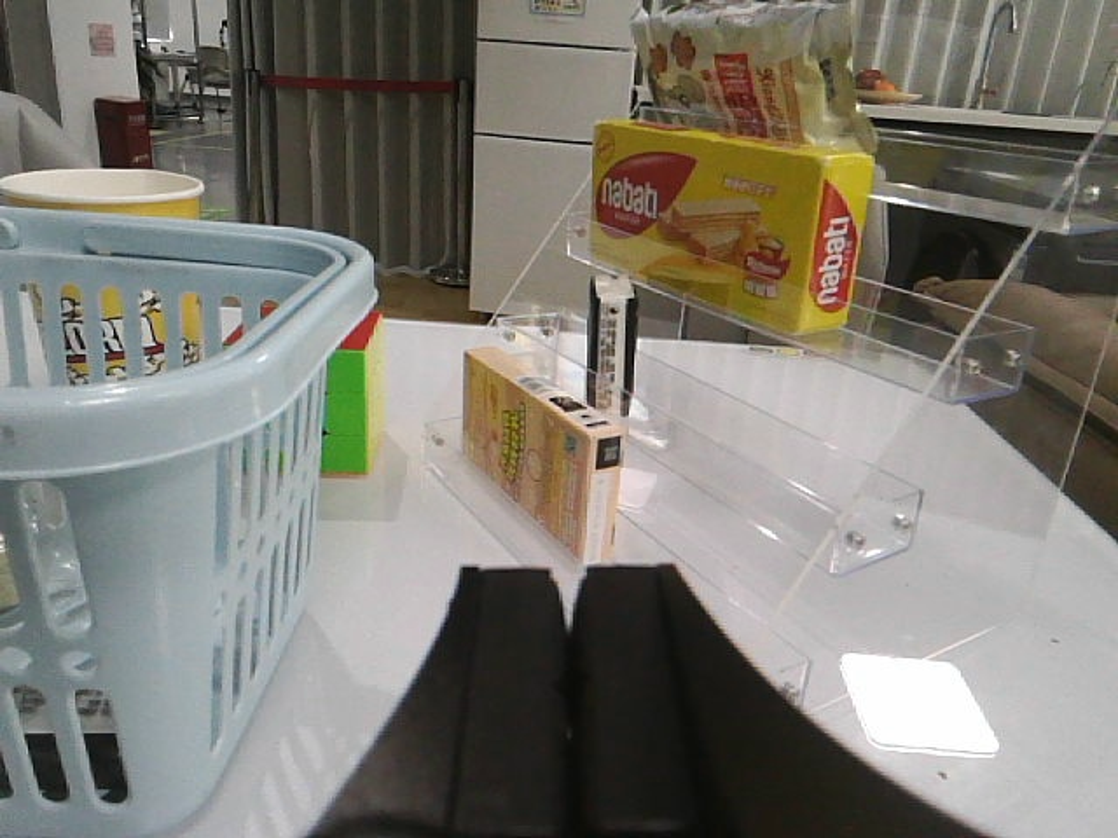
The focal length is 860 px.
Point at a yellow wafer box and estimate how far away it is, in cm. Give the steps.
Pixel: (746, 226)
Opposite edges: (713, 304), (737, 136)
Apparent size = √((737 − 713)² + (304 − 136)²) = 170 px
Actual size ≈ 9.1 cm
Distance from the camera = focal length × actual size / apparent size = 860 × 9.1 / 170 = 46.0 cm
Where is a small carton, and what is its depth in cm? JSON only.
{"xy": [549, 449], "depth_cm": 48.9}
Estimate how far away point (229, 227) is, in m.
0.405
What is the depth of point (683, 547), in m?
0.511
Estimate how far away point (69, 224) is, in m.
0.406
